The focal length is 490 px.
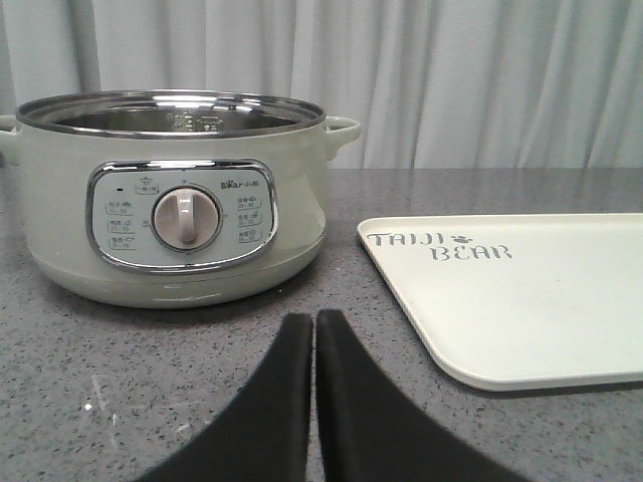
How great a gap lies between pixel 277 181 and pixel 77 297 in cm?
18.2

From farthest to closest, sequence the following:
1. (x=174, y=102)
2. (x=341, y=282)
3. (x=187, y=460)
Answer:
(x=174, y=102)
(x=341, y=282)
(x=187, y=460)

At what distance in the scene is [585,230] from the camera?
1.771ft

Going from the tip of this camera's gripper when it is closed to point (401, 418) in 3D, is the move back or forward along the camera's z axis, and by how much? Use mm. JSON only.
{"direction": "back", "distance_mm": 47}

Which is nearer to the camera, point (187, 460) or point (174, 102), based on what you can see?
point (187, 460)

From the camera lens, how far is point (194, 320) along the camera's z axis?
35.8 cm

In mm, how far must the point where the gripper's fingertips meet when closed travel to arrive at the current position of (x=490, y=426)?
197

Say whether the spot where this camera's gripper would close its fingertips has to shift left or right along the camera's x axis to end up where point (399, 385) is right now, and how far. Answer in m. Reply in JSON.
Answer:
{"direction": "right", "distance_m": 0.054}

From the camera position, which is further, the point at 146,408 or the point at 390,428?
the point at 146,408

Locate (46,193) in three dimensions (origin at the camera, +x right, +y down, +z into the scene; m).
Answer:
(-0.173, -0.018, 0.329)

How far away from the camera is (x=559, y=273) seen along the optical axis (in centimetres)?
44.2

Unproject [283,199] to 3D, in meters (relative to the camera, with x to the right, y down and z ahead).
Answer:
(-0.018, -0.015, 0.351)

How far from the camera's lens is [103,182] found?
0.304 metres

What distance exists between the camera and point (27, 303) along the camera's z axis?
37.3 centimetres

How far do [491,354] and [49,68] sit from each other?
2.182 ft

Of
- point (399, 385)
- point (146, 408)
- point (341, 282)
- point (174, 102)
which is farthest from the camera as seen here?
point (174, 102)

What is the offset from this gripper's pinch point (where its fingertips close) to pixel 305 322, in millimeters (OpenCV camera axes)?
(-1, -8, -12)

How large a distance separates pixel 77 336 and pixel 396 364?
0.211 m

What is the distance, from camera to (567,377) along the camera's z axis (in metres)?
0.291

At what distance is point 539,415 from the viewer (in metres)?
0.281

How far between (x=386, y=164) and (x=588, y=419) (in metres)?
0.565

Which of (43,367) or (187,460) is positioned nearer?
(187,460)

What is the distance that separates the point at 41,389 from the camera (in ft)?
0.937

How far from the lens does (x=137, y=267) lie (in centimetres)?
31.7

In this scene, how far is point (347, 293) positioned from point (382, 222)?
0.149m

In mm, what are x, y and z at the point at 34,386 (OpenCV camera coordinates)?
(-158, 95, 287)

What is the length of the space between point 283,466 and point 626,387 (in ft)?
1.055
